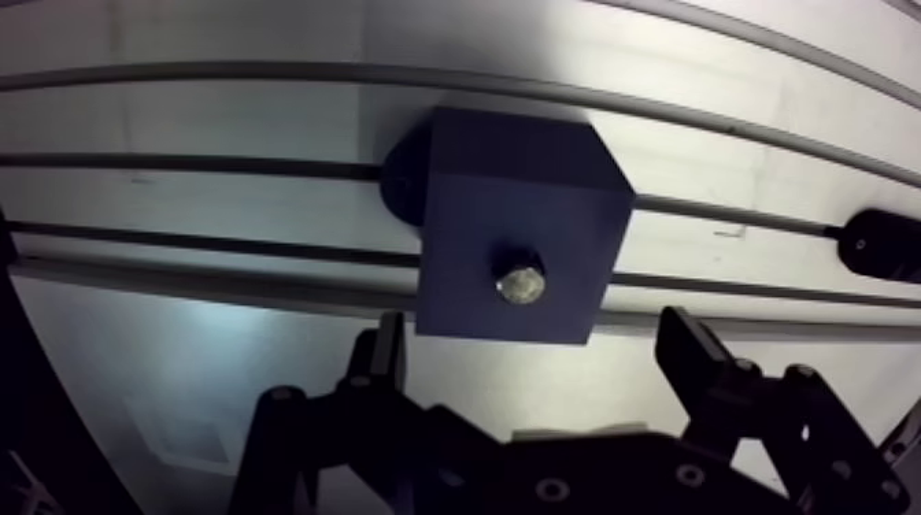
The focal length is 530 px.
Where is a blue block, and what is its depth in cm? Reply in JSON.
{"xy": [518, 226], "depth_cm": 18.6}
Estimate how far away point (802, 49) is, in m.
0.206
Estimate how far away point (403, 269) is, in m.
0.285
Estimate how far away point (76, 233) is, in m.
0.275
